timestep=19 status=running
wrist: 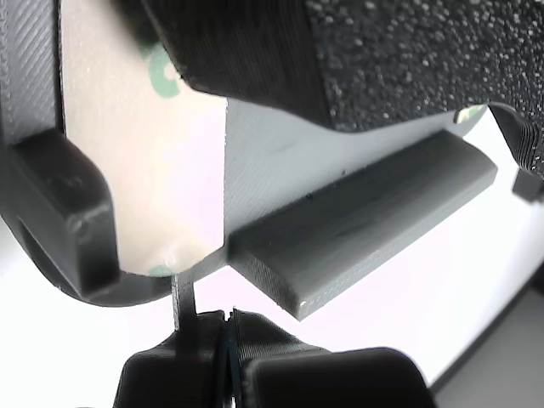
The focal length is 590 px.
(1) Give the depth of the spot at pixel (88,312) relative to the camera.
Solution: 17.1 centimeters
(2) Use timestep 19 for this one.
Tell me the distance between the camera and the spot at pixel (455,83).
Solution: 6.6 centimeters
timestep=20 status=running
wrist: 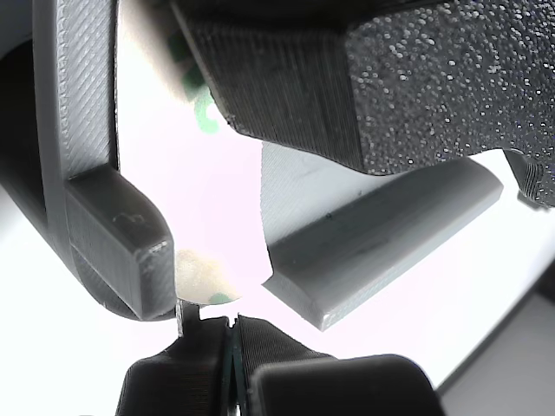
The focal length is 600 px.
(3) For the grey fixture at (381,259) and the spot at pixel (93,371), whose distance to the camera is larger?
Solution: the spot at pixel (93,371)
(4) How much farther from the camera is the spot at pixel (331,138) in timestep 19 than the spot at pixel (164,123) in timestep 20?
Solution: 3.8 centimeters
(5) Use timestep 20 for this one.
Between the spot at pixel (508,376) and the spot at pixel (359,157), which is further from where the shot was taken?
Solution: the spot at pixel (508,376)
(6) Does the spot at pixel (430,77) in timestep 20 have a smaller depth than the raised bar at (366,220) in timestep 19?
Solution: yes
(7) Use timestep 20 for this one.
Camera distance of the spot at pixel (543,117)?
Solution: 7.8 centimeters
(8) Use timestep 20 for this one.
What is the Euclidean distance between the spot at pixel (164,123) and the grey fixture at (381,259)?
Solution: 6.7 centimeters
